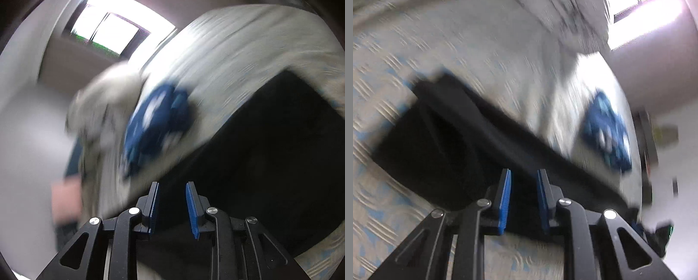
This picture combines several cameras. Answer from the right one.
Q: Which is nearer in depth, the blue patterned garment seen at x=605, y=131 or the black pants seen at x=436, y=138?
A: The black pants.
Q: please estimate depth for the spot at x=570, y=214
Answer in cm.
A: 6.7 cm.
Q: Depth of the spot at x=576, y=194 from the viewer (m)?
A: 0.279 m.
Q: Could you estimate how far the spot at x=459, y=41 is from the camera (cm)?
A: 20.2 cm.
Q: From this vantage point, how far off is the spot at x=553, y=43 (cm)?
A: 43.3 cm.
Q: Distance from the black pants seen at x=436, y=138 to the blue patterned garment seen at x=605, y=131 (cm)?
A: 35.6 cm.
